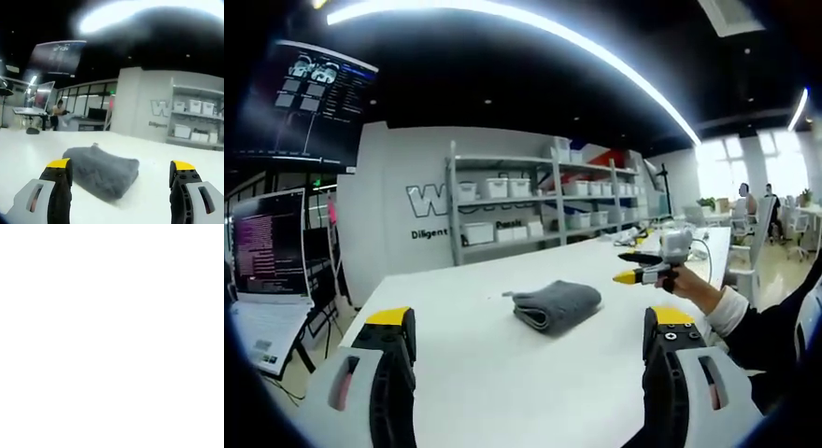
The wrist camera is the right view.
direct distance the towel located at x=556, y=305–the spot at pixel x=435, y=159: 9.2 ft
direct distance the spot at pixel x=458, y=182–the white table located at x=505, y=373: 9.1 ft
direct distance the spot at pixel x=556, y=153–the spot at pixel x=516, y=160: 2.1 ft
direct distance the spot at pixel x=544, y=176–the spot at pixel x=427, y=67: 8.6 ft
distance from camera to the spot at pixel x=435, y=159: 8.5 ft
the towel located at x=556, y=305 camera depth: 1.3 ft
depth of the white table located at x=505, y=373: 0.9 ft
